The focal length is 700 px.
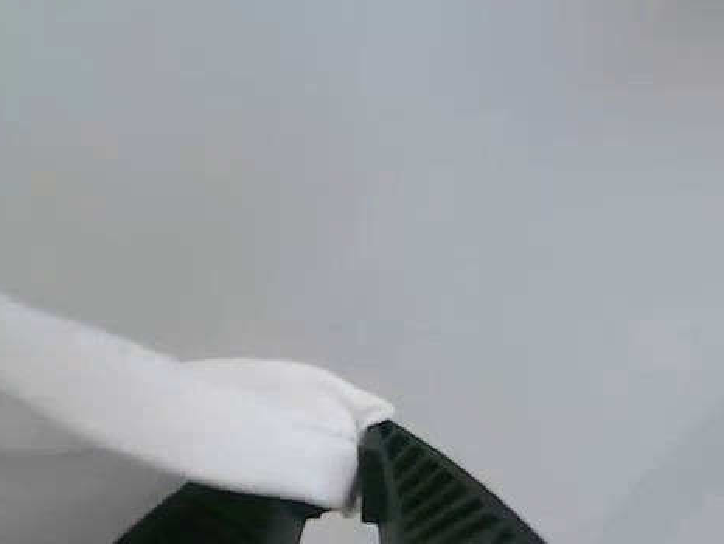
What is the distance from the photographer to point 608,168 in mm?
299

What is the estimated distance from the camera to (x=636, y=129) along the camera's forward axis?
30.3 cm

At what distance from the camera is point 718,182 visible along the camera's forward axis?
0.312 meters

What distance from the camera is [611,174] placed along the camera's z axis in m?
0.299

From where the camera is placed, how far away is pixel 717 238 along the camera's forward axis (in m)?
0.311
